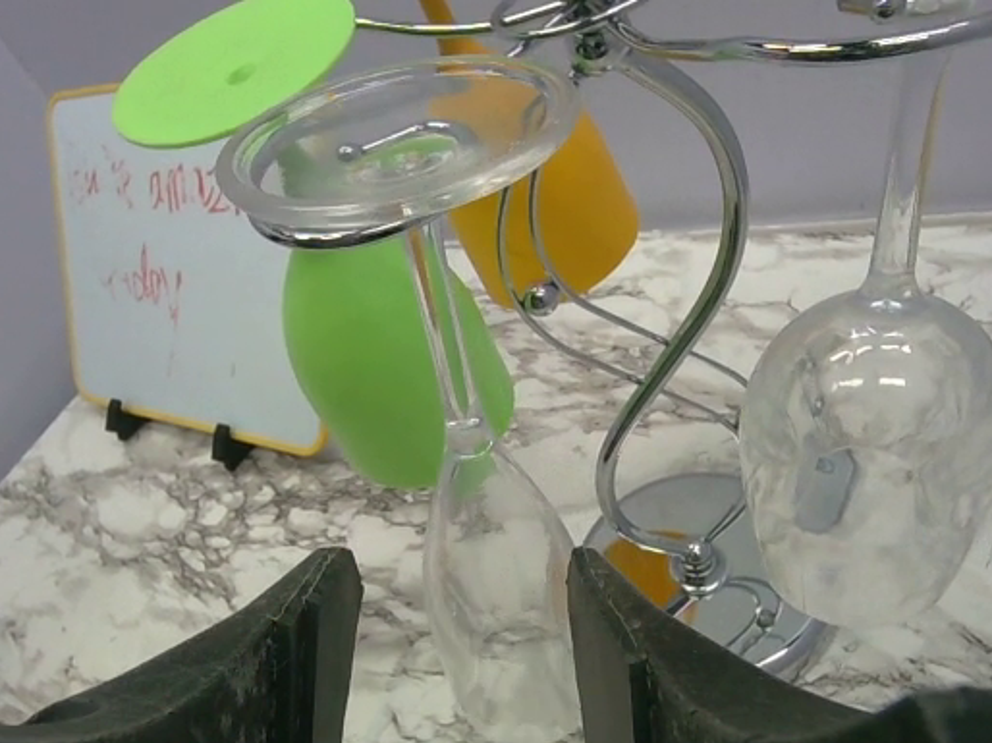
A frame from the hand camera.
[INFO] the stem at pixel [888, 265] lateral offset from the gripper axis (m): 0.10 right
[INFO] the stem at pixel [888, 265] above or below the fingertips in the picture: above
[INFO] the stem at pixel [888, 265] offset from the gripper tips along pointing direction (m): 0.07
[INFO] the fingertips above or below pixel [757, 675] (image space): above
